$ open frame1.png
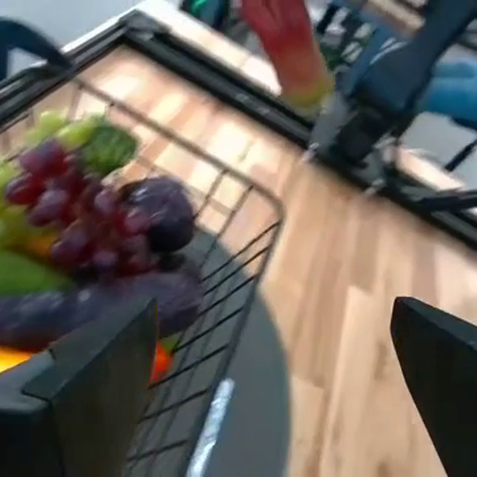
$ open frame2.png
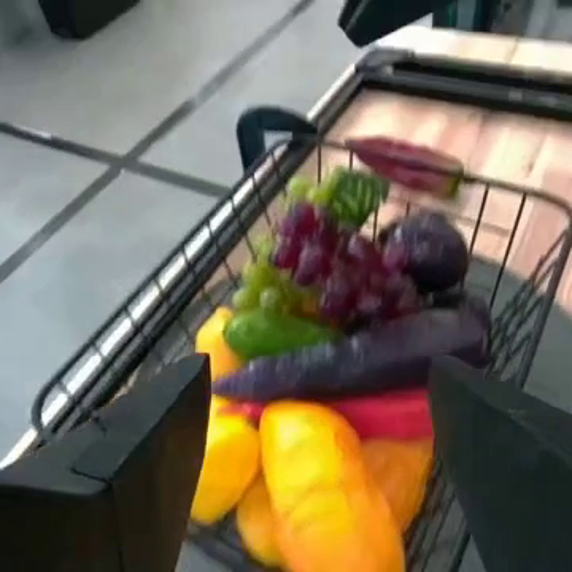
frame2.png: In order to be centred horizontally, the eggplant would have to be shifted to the left.
